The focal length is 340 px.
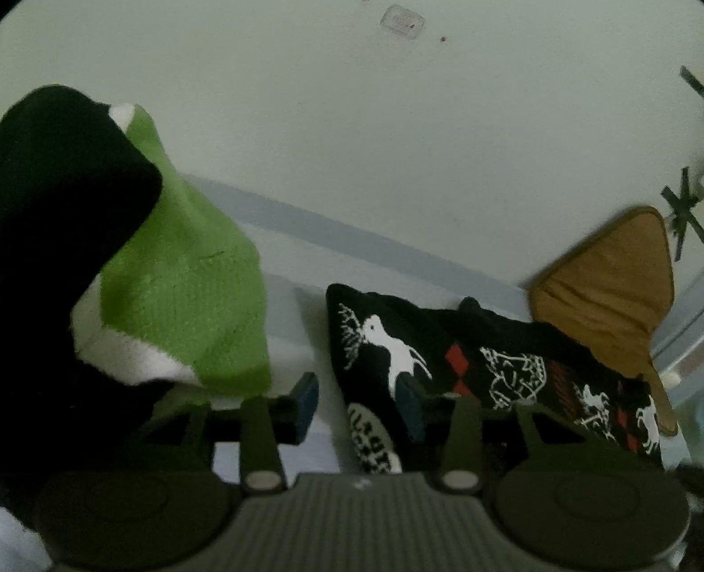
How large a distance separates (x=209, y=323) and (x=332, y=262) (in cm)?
17.3

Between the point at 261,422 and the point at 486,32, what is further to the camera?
the point at 486,32

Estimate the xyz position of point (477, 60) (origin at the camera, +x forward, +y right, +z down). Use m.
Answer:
(0.251, 0.119, -0.221)

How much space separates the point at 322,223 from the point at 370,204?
57 mm

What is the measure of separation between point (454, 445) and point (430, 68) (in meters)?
0.31

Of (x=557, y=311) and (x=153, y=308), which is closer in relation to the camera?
(x=153, y=308)

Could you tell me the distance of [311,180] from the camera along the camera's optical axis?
13.38 inches

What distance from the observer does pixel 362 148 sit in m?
0.32

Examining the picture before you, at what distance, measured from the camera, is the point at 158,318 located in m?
0.13

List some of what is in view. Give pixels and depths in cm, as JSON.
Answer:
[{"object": "printed black garment", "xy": [510, 366], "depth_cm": 25.6}]

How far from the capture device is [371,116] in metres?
0.29

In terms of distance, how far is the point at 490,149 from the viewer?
0.31 meters

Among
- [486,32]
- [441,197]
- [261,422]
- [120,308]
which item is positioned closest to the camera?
[261,422]

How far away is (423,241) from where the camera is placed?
0.39 m

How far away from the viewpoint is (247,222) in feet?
1.00

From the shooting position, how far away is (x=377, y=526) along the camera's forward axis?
4.5 centimetres

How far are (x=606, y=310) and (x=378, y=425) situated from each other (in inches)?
18.53

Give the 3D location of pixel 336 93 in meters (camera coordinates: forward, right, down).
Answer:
(0.278, -0.016, -0.183)
